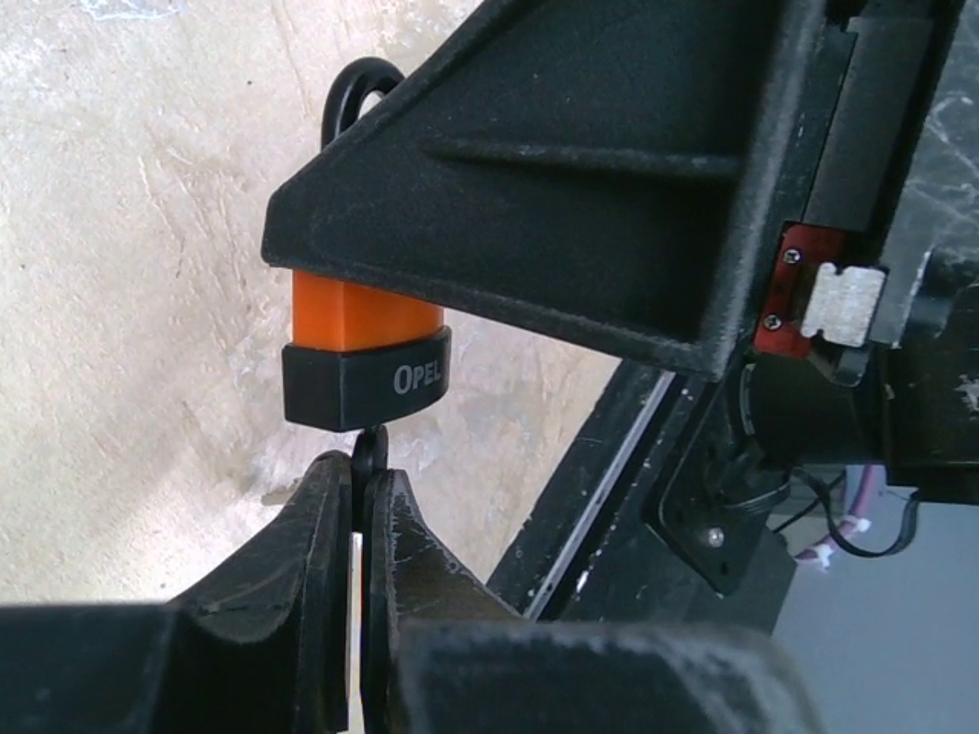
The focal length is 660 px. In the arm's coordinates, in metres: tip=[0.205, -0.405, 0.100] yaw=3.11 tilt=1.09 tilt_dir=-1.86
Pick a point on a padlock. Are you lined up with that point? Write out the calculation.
Padlock: at (367, 344)
Spot straight below the gripper: (257, 484)
Error right in the picture ≈ -0.011 m (as if seen from straight overhead; perspective puts the point's pixel right of the landing spot)
Error up in the picture ≈ 0.025 m
Picture right, in the arm's axes = (cos(yaw), sin(yaw)) = (cos(3.11), sin(3.11)) = (-1.000, 0.032)
Picture up, in the arm's axes = (-sin(yaw), cos(yaw)) = (-0.032, -1.000)
Move = error right × picture right + error up × picture up = -0.011 × (-1.000, 0.032) + 0.025 × (-0.032, -1.000) = (0.010, -0.025) m
New position = tip + move = (0.205, -0.405) + (0.010, -0.025) = (0.215, -0.430) m
Distance to move = √(0.010² + (-0.025)²) = 0.027 m
Lined up (within 0.02 m)? 0.027 ≥ 0.02, so no
